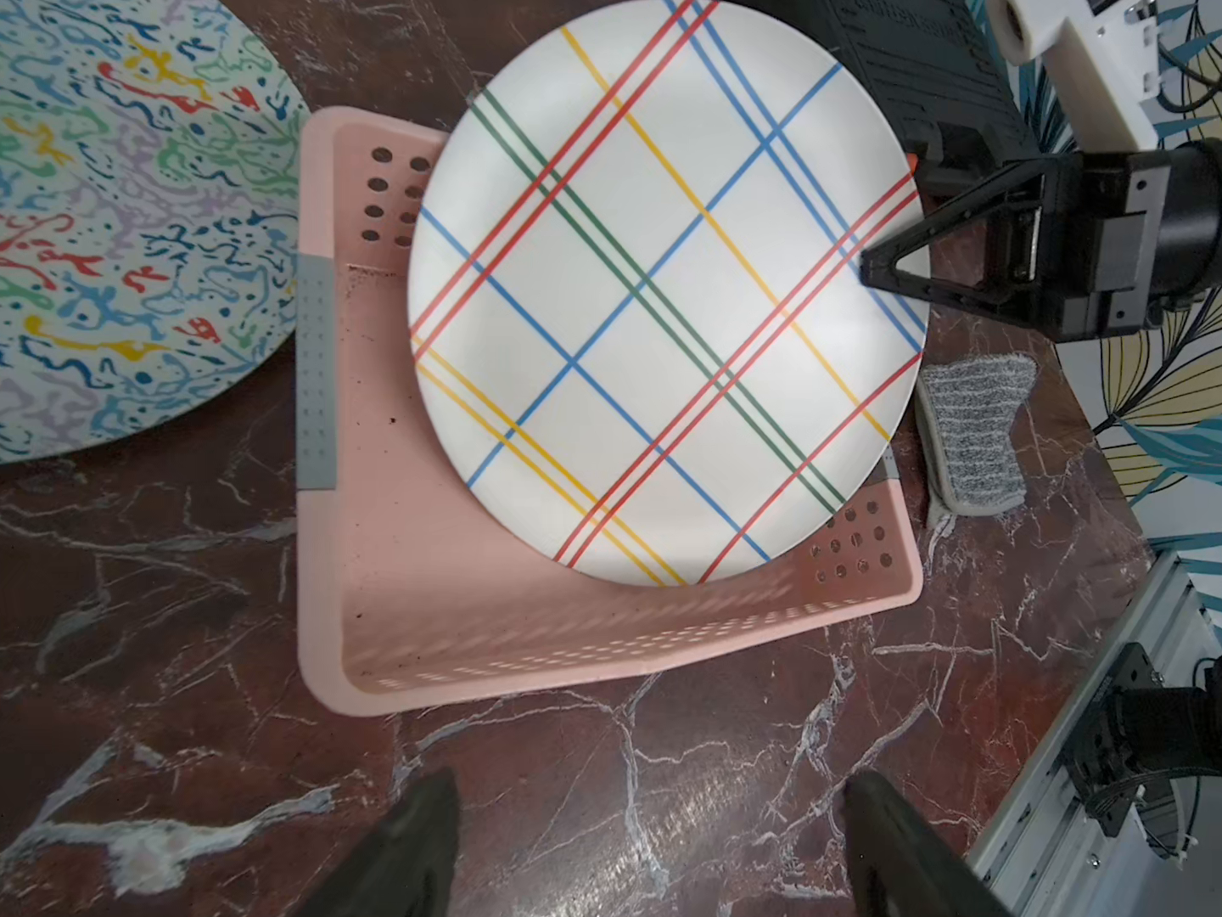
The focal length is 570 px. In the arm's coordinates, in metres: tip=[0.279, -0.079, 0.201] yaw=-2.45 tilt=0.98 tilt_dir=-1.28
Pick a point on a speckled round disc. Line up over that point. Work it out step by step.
Speckled round disc: at (10, 229)
Going straight down, the gripper lands at: (427, 758)
Offset right in the image ≈ -0.182 m
Offset up in the image ≈ 0.177 m
Image right, in the arm's axes = (cos(yaw), sin(yaw)) = (cos(-2.45), sin(-2.45)) = (-0.770, -0.638)
Image up, in the arm's axes = (-sin(yaw), cos(yaw)) = (0.638, -0.770)
Move = offset right × image right + offset up × image up = -0.182 × (-0.770, -0.638) + 0.177 × (0.638, -0.770) = (0.253, -0.020) m
Target = tip + move = (0.279, -0.079) + (0.253, -0.020) = (0.532, -0.099) m
Length of the move = √(0.253² + (-0.020)²) = 0.254 m
Lined up already (within 0.02 m)? 0.254 ≥ 0.02, so no
